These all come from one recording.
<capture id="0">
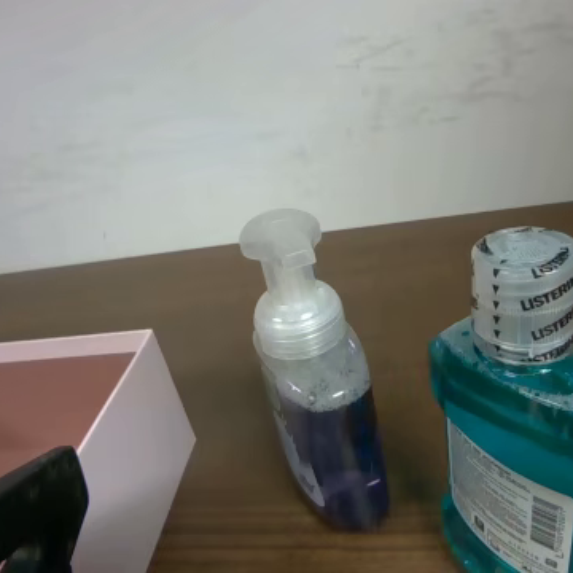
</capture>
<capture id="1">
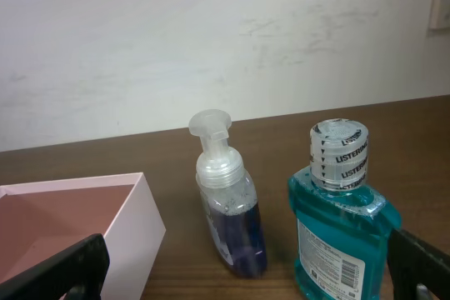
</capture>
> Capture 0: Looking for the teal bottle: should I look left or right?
right
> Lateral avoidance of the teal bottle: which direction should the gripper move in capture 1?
left
